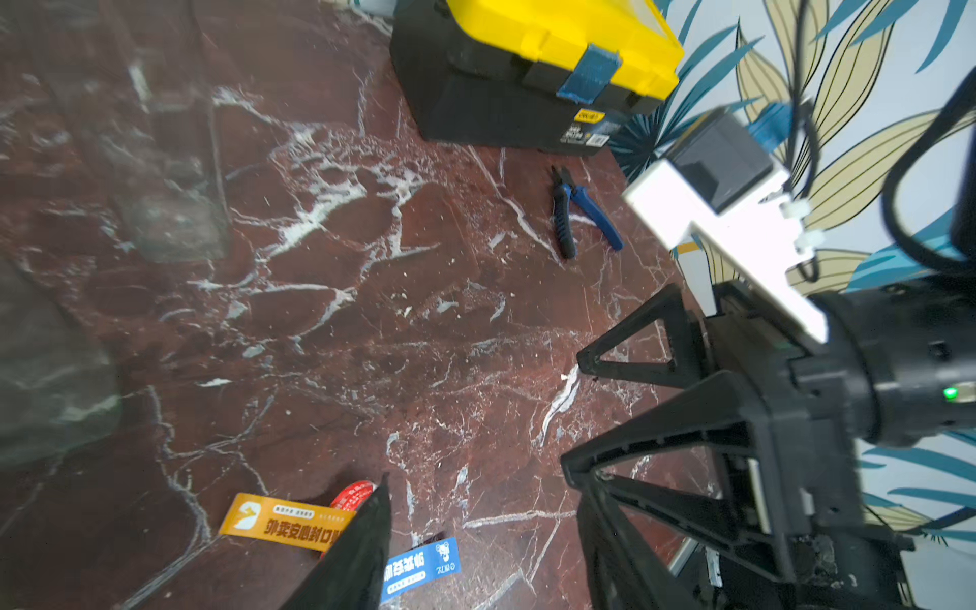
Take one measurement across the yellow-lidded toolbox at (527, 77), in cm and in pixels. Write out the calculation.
Actual size ≈ 37.2 cm
Edge pixels: (398, 77), (676, 77)
Apparent size = 676 - 398 = 278 px
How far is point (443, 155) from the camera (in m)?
0.418
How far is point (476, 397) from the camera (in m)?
0.313
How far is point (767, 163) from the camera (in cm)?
12.8
